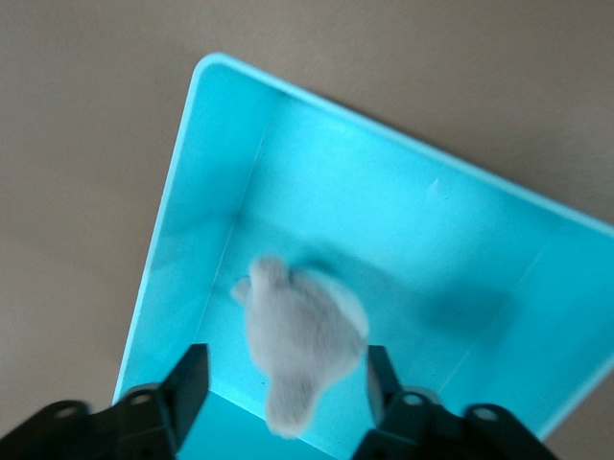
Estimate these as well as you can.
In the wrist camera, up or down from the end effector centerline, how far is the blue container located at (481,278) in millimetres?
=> 19 millimetres up
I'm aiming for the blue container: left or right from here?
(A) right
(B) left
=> (A) right
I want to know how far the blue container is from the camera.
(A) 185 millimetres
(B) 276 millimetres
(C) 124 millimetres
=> (B) 276 millimetres
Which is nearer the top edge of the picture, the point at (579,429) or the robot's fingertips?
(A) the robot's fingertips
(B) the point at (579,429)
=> (A) the robot's fingertips
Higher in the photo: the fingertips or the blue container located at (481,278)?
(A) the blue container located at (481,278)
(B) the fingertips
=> (A) the blue container located at (481,278)
